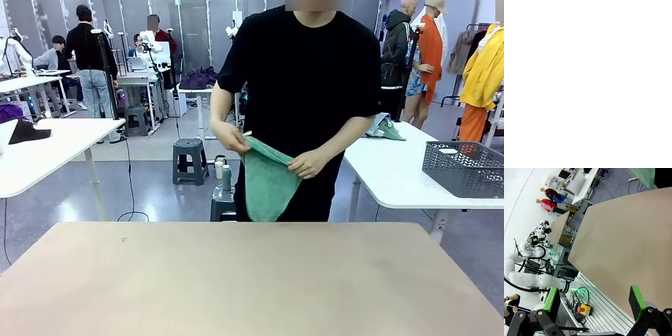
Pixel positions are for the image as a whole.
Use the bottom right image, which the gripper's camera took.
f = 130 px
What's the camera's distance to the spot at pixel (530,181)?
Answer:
184.8 inches.
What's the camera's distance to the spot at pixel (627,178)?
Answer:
94.5 inches.
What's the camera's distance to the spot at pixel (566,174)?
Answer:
153.4 inches.
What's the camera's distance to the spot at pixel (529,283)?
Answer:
37.6 inches.
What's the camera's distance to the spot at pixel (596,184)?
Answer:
159.4 inches.
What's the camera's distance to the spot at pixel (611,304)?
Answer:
29.3 inches.
